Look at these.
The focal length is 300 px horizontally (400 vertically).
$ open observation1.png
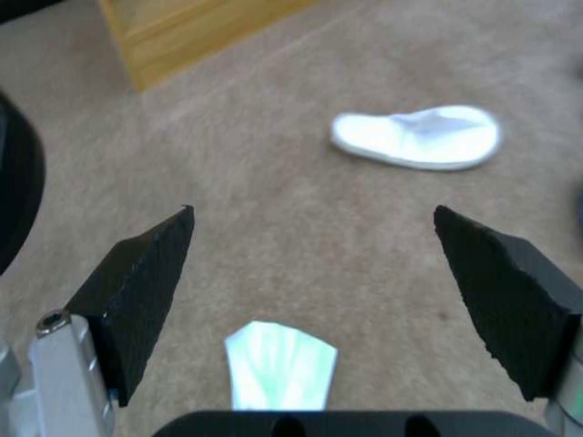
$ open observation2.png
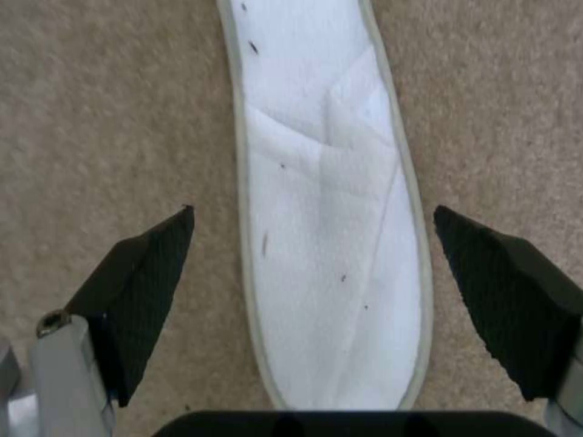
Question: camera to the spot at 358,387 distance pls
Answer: ~18.7 cm.

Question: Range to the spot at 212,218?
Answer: ~19.3 cm.

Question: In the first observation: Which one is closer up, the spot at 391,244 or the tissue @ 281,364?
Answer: The tissue @ 281,364.

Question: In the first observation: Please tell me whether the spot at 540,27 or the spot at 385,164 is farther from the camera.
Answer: The spot at 540,27.

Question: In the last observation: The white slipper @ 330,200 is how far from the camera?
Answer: ~18.6 cm.

